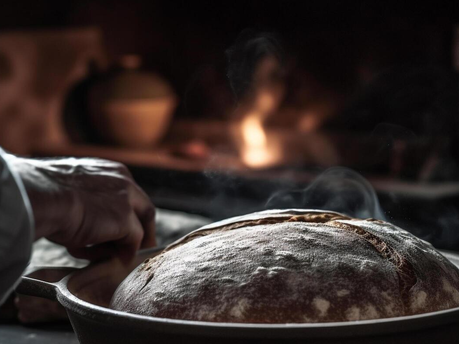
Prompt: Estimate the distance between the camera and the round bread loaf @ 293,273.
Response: Around 74 cm.

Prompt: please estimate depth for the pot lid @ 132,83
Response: I'd estimate 241 cm.

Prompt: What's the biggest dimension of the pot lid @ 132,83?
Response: My estimate is 16 cm.

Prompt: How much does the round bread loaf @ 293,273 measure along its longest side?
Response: Estimated 23 cm.

